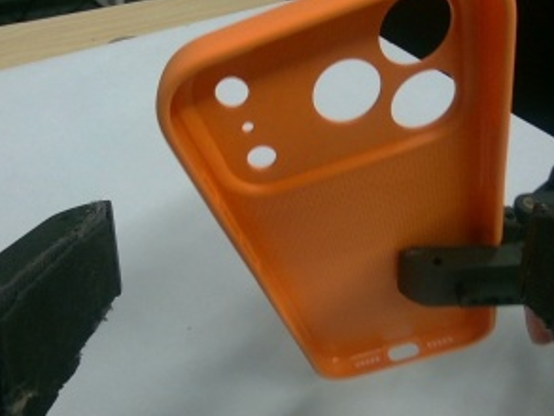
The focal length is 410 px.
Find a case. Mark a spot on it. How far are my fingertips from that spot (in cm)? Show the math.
Where the fingertips would meet: pixel (316, 216), depth ≈ 11.4 cm
Case: pixel (354, 237), depth ≈ 13.0 cm
Forward = object depth − fingertip depth = 13.0 − 11.4 = 1.6 cm
Right of the fingertips ≈ 1.3 cm
Down from the fingertips ≈ 0.8 cm
Distance = √(forward² + right² + down²) = √(1.6² + 1.3² + 0.8²) = 2.2 cm
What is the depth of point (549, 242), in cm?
7.9
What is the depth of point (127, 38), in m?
0.396
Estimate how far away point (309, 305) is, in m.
0.150
